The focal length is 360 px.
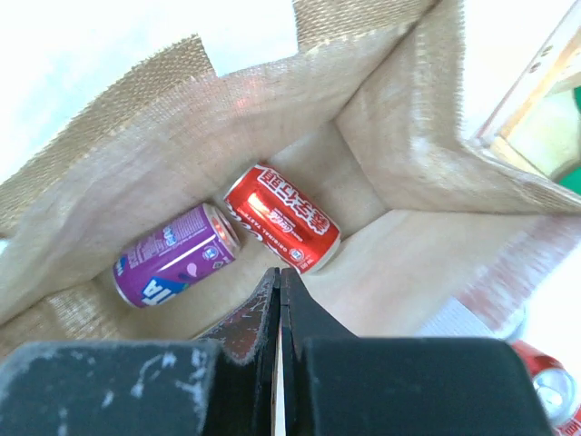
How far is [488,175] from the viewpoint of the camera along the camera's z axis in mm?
171

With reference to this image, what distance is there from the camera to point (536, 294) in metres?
0.149

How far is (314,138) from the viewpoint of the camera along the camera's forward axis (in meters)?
0.380

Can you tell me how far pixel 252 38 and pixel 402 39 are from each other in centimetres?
8.0

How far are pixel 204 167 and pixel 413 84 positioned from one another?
0.179 m

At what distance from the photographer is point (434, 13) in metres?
0.150

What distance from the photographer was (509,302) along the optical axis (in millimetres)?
152

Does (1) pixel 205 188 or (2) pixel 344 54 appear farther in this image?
(1) pixel 205 188

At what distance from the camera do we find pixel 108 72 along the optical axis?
0.363 metres

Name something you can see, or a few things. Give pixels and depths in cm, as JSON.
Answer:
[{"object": "red cola can", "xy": [282, 219], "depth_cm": 33.0}, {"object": "purple can", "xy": [173, 257], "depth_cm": 32.3}]

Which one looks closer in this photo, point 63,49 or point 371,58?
point 371,58

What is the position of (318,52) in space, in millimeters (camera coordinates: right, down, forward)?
(13, -81, 169)

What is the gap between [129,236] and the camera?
320mm

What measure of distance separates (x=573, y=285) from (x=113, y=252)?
0.530m

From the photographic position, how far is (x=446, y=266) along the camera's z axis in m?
0.200

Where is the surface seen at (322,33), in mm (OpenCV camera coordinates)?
(14, -82, 154)

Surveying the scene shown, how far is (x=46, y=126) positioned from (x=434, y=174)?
14.86 inches

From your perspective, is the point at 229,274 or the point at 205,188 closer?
the point at 205,188
